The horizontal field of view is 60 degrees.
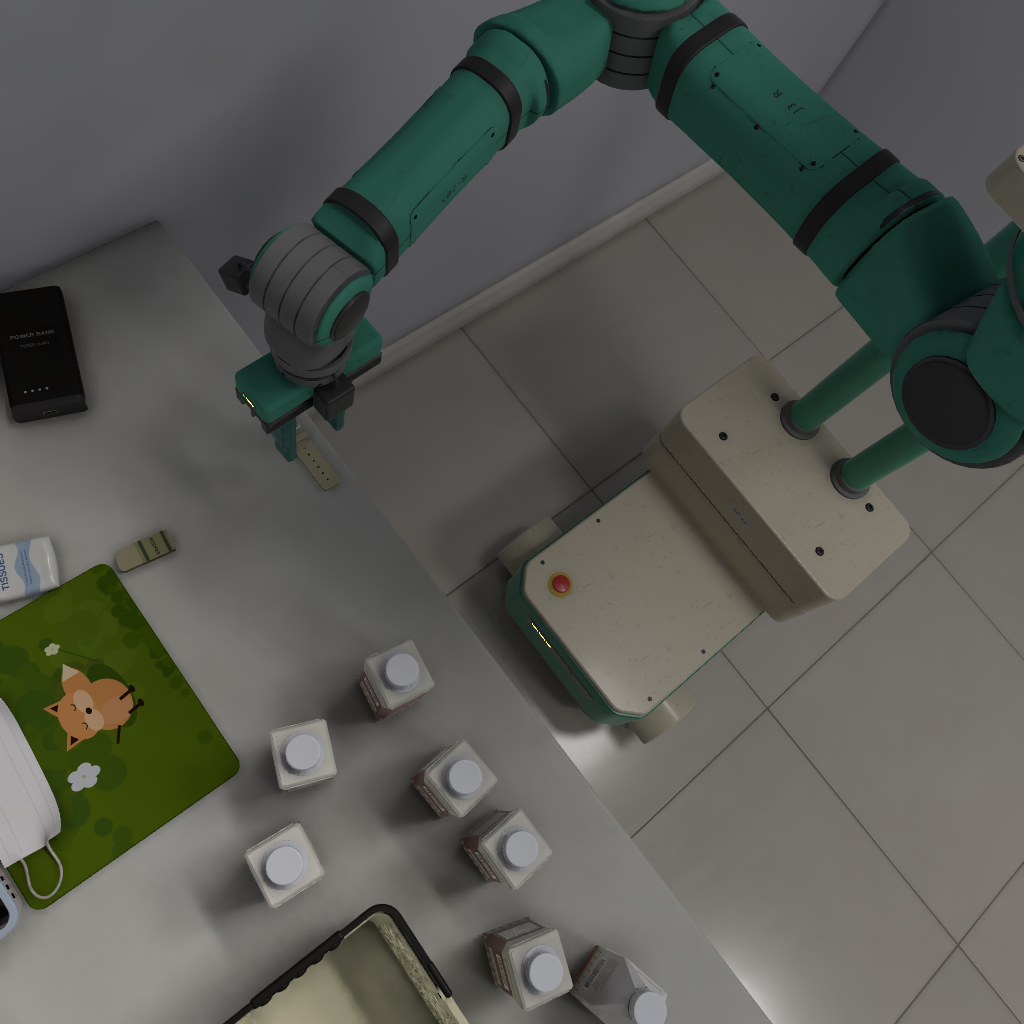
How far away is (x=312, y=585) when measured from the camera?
954mm

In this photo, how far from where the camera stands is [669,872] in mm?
1730

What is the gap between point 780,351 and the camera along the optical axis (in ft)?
7.226

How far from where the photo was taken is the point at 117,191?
97.8 cm

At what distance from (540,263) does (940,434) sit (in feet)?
4.790

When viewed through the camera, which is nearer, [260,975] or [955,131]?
[260,975]

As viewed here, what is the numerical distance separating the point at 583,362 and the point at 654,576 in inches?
24.24

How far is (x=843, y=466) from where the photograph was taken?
1.590 metres

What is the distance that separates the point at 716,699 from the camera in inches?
73.48

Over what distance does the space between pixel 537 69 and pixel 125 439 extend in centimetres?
57.9

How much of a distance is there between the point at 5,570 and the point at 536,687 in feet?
3.636

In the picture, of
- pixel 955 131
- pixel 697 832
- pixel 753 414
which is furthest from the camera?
pixel 955 131

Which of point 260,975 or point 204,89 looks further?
point 204,89

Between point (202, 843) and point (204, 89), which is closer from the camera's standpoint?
point (202, 843)

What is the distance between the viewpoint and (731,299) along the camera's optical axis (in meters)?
2.219

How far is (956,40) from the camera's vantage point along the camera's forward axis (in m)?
2.028

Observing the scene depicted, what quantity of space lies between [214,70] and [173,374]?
0.324 m

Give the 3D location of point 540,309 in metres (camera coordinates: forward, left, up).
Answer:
(2.084, -0.067, 0.479)

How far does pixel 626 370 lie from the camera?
208.2 centimetres

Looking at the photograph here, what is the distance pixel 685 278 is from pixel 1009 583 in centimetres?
108.2

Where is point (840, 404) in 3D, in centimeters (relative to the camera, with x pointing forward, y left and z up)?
(150.3, -56.1, 18.4)

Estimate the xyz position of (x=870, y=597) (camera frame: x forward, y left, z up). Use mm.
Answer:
(2029, -826, -197)

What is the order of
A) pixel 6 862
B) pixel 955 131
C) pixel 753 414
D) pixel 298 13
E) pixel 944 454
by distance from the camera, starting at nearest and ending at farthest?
pixel 944 454, pixel 6 862, pixel 298 13, pixel 753 414, pixel 955 131
